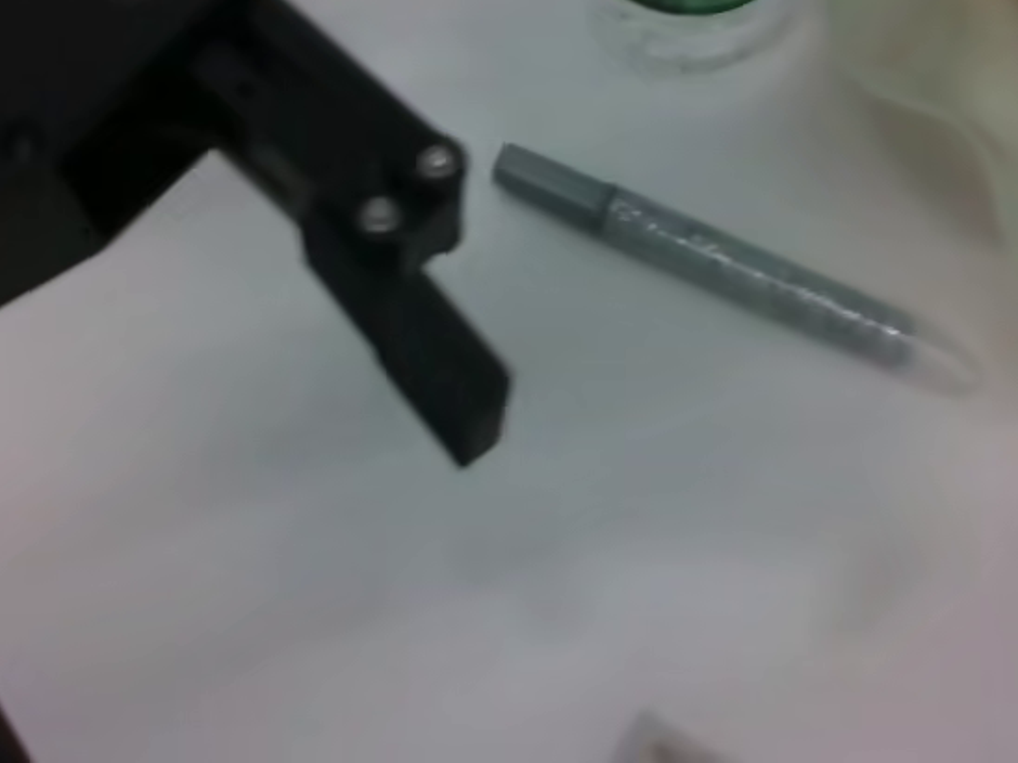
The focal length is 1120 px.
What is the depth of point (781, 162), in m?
0.295
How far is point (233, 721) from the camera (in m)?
0.263
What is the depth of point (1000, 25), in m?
0.291
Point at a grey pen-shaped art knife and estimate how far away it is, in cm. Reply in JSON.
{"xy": [729, 266], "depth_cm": 27.6}
